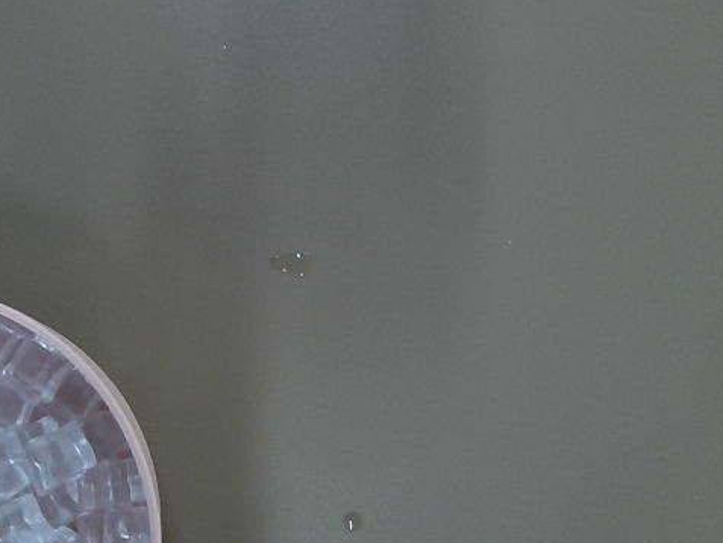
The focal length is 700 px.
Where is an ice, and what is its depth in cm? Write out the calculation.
Pixel: (62, 455)
Edge pixels: (33, 468), (87, 444)
Size in pixels = √((87 − 33)² + (468 − 444)²) = 59 px
True size ≈ 2.6 cm
Distance = focal length × true size ÷ size in pixels = 700 × 2.6 ÷ 59 = 30.8 cm
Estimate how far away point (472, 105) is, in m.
0.355
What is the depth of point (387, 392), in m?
0.356
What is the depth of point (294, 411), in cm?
35.9
